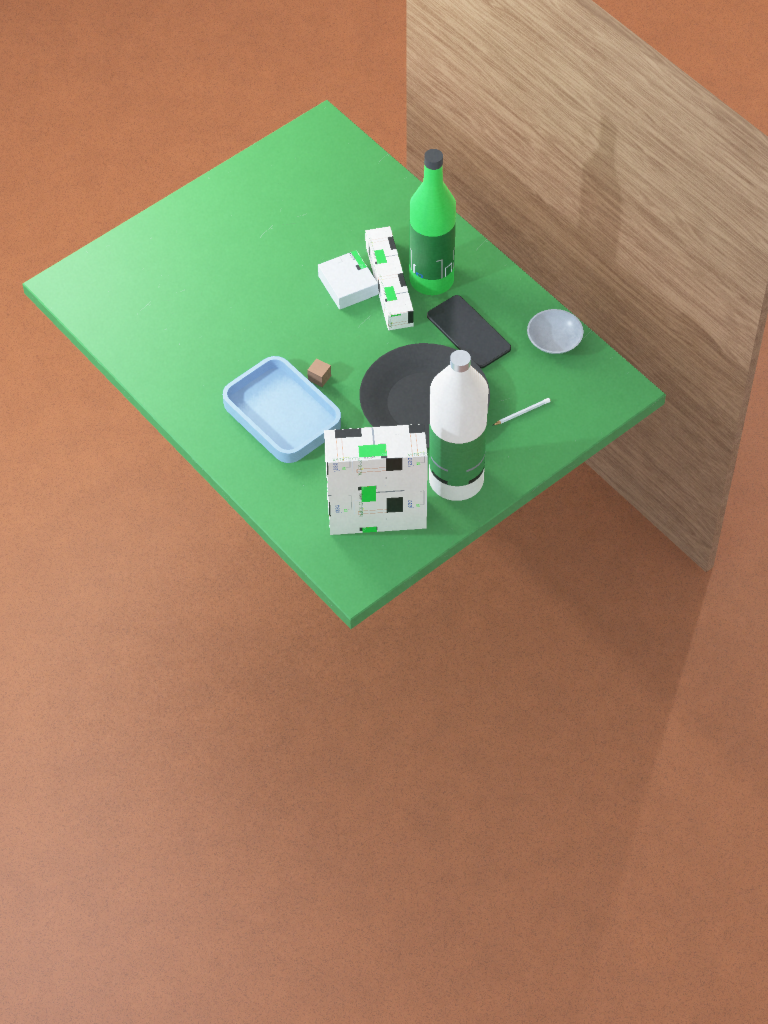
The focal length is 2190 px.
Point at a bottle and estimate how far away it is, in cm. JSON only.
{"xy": [458, 429], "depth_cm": 333.0}
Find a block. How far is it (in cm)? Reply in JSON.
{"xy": [319, 372], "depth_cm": 360.0}
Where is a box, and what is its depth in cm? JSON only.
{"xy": [389, 278], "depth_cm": 369.5}
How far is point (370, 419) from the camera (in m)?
3.55
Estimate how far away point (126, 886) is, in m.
3.92
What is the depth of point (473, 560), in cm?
429.9
